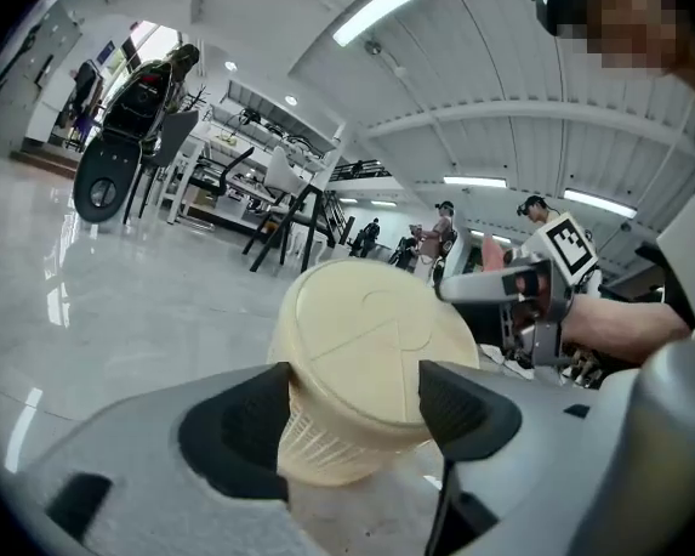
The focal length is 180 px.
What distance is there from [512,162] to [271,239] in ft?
12.422

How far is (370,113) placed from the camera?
2.664 m

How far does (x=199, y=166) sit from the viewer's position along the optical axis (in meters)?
1.543

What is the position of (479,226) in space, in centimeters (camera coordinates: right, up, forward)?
(411.1, 160.4, 480.0)

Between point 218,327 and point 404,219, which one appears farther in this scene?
point 404,219

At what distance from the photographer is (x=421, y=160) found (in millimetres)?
3445

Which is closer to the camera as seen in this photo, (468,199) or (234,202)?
(234,202)

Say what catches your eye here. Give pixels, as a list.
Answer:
- basket (368, 342)
- dark chair (175, 137)

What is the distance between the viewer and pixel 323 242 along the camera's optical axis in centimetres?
240.7

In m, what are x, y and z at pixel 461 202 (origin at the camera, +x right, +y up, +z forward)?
(3.083, 2.062, 4.232)

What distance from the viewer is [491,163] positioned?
239.6 centimetres

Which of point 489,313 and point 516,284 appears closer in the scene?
point 516,284

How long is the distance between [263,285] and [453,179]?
12.253 feet

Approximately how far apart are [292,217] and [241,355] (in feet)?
3.018

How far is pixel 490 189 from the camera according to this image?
306.5cm

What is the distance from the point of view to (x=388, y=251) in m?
5.729

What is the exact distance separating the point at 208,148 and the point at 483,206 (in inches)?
219.09

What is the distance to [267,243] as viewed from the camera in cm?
103.9
